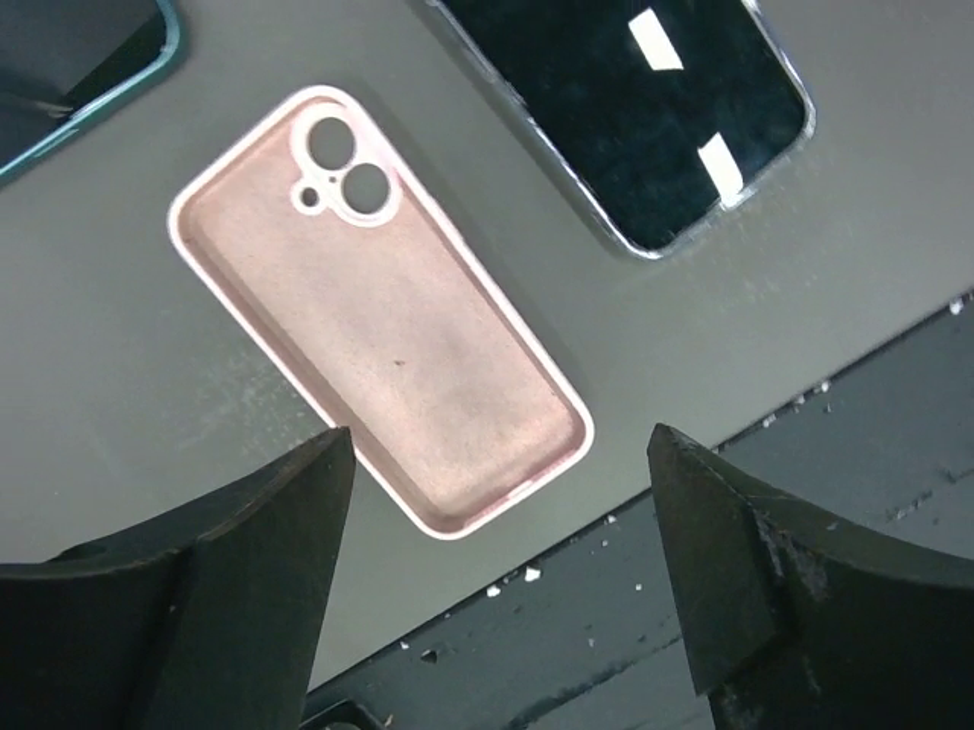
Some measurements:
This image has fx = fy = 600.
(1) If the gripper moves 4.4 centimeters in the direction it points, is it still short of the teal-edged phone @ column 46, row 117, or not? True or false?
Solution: True
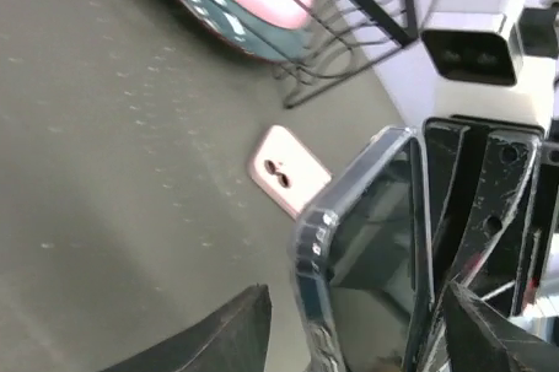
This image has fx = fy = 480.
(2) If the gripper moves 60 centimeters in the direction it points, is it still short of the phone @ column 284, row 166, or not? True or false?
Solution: False
